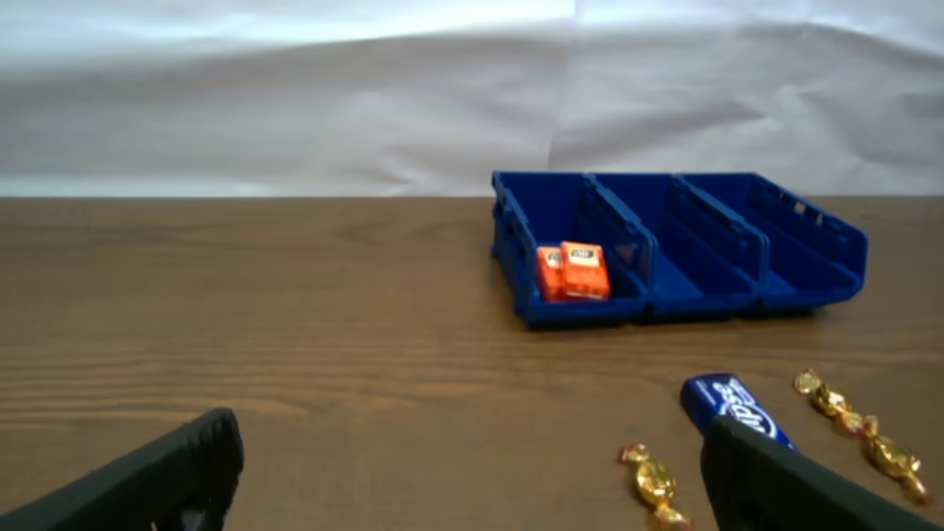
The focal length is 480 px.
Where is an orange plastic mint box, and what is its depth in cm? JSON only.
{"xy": [581, 255], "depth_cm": 40.4}
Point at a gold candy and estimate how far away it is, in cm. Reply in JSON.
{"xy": [654, 480], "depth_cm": 26.6}
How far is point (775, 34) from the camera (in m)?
0.553
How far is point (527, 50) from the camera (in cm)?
53.0
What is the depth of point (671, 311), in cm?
39.6
